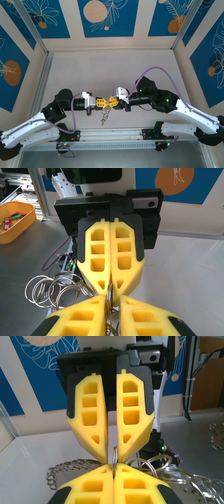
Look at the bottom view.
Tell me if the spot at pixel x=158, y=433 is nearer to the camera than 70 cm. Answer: yes
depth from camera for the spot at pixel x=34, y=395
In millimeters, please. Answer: About 741 mm.
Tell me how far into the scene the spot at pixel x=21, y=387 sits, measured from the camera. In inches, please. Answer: Depth: 28.4 in.
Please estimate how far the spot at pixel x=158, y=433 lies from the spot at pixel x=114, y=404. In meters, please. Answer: Approximately 0.306 m.
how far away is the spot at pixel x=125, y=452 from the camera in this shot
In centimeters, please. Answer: 8.6 cm.
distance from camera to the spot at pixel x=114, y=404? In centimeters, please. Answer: Roughly 15.2 cm.
